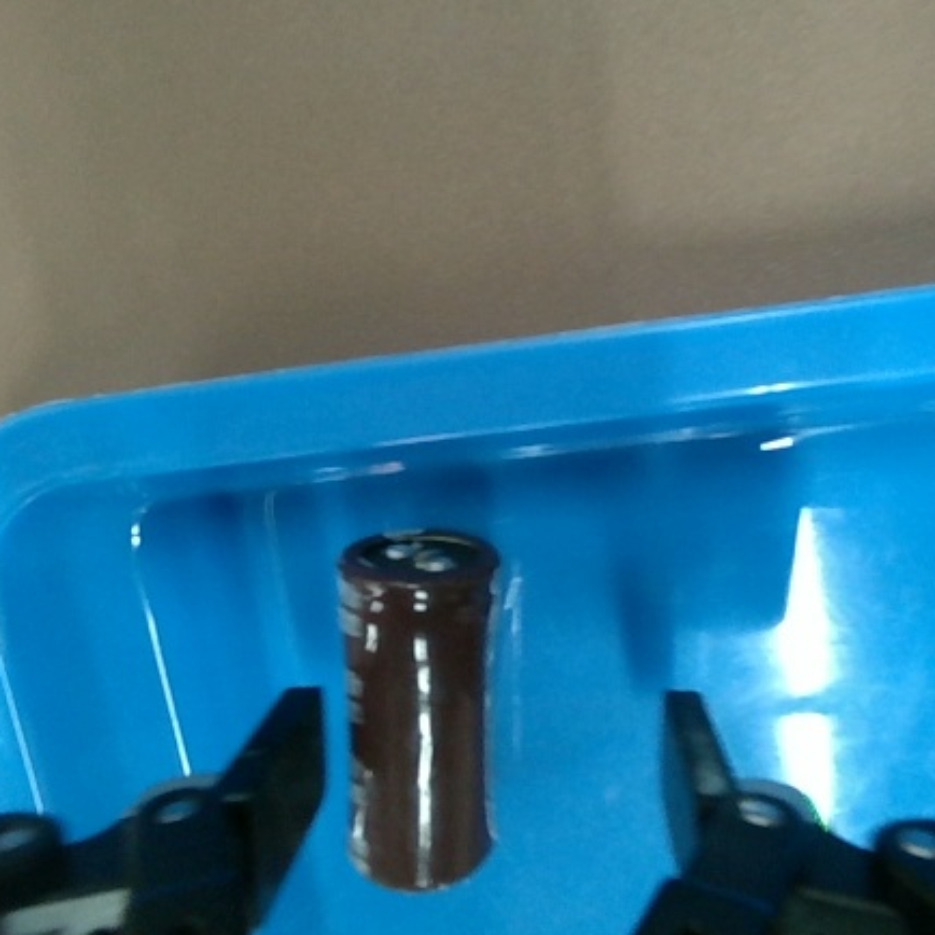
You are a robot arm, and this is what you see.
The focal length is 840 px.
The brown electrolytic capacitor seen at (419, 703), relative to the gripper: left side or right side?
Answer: left
